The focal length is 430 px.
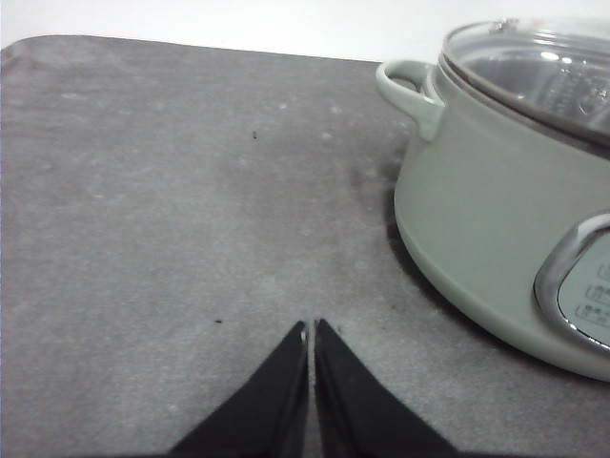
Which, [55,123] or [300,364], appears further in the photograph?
[55,123]

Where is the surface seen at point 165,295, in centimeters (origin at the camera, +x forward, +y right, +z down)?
(27.4, -9.6, 4.2)

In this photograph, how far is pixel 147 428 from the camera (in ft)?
0.681

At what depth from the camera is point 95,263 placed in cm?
28.9

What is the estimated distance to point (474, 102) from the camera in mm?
219

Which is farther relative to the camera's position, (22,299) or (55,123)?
(55,123)

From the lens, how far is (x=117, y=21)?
25.55 inches

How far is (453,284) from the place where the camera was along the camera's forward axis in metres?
0.254

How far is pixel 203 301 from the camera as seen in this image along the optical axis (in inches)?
10.72

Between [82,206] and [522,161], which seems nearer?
[522,161]

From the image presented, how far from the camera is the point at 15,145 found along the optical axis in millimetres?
395

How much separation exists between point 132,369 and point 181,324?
36mm

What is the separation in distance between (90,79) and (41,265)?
33.4 cm

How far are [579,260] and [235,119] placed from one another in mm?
385

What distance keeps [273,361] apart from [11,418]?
0.627 feet

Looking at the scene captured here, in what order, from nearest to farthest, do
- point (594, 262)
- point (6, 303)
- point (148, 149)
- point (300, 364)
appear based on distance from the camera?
point (300, 364)
point (594, 262)
point (6, 303)
point (148, 149)

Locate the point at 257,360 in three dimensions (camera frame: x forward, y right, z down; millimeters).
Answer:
(243, -33, 74)

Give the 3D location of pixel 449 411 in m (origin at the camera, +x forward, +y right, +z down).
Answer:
(0.230, 0.070, 0.097)

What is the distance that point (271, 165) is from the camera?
1.356 feet

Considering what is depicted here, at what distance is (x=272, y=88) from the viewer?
1.862 feet

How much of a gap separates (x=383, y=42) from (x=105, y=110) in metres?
0.433

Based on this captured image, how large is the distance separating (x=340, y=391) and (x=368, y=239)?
0.266 meters

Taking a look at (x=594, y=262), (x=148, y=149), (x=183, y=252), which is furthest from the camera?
(x=148, y=149)
